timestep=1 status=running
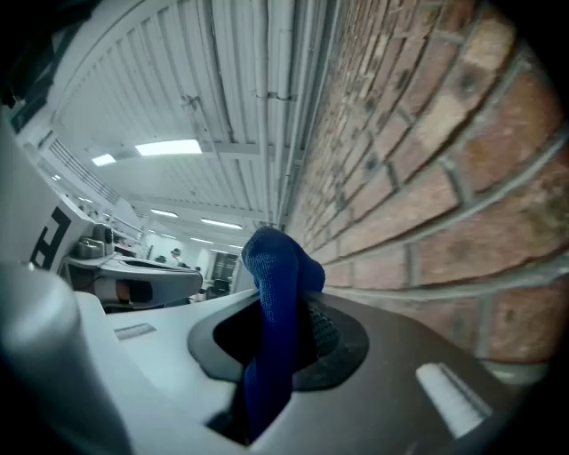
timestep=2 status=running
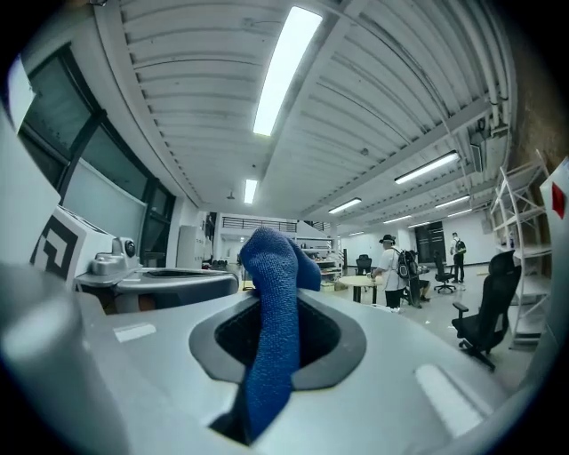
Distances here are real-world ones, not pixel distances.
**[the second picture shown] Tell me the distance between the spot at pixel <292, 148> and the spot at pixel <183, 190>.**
~260 centimeters

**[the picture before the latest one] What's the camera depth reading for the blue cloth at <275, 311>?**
~8 centimeters

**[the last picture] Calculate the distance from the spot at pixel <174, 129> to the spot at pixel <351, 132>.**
~242 centimeters

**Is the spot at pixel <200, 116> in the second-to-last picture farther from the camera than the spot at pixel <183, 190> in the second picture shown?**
no

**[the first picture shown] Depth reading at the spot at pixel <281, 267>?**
~9 centimeters

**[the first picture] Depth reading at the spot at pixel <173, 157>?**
~179 centimeters

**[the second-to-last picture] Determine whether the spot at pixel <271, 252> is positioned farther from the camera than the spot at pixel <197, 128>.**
no

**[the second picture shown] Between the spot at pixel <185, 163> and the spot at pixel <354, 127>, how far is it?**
~283 centimeters

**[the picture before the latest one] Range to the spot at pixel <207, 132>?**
~134 centimeters

